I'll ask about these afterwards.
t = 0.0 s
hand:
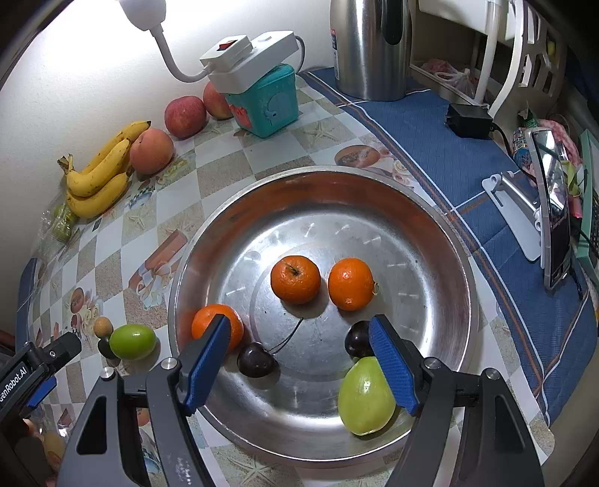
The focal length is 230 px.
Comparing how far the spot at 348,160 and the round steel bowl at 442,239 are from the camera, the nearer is the round steel bowl at 442,239.
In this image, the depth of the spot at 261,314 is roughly 7.3 inches.
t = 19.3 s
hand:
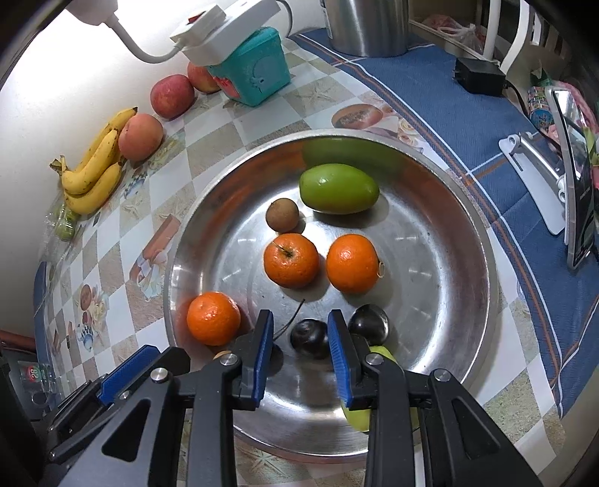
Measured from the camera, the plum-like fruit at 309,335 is 4.7 inches away.
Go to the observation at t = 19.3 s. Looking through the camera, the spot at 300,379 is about 5.9 inches away.
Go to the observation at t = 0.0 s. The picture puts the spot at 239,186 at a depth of 9.5 inches.
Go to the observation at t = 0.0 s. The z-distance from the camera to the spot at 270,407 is 5.9 inches.
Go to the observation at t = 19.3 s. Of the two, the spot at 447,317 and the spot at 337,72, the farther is the spot at 337,72.
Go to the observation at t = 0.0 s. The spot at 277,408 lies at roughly 5.9 inches from the camera.
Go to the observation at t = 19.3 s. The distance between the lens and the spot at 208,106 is 10.3 inches.
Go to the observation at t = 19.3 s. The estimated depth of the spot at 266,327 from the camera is 4.1 inches.
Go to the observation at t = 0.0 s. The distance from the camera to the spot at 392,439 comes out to 4.1 inches.
